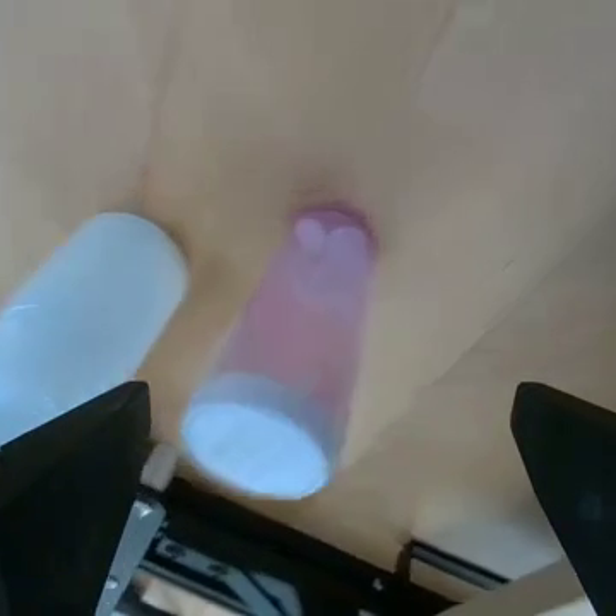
Question: Going by the picture, should the plain light-wood board at pixel <565, 144> be shifted right or left to make it more off-centre? Format: JSON
Answer: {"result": "right"}

Question: Looking from the camera, should the label 'the white bottle at pixel <65, 341> is on the right of the pink bottle at pixel <267, 413>' be rejected? Format: JSON
Answer: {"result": "yes"}

Question: Does the white bottle at pixel <65, 341> appear somewhere other than right of the photo's centre? Format: JSON
Answer: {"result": "yes"}

